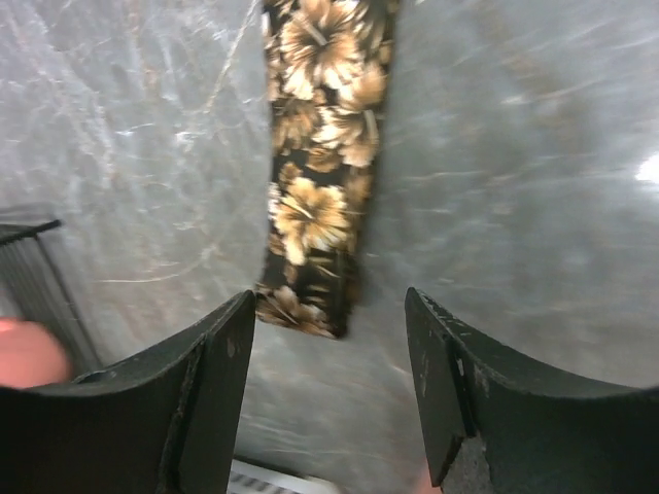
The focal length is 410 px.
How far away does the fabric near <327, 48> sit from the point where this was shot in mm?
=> The camera's distance to the fabric near <327, 48> comes out to 128 mm.
